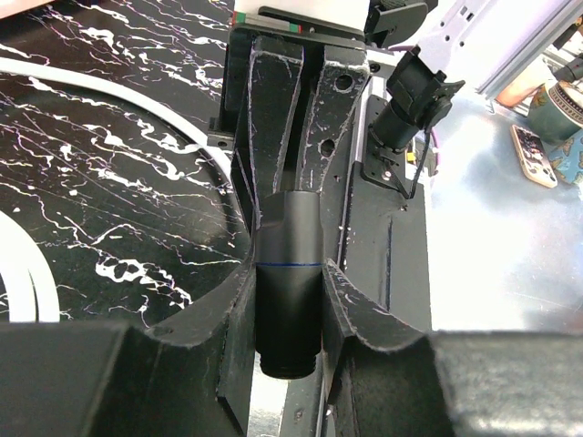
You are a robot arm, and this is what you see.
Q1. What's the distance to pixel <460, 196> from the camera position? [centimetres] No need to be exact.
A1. Close to 57 cm.

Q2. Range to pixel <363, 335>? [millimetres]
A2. I'd say 75 mm.

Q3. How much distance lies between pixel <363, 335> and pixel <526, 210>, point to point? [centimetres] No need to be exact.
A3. Somewhere around 67 cm.

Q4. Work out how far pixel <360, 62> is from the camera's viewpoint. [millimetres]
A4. 151 mm, roughly.

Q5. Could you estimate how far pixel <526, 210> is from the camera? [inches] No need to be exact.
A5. Depth: 24 in.

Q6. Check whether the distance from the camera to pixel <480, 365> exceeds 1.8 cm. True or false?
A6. true

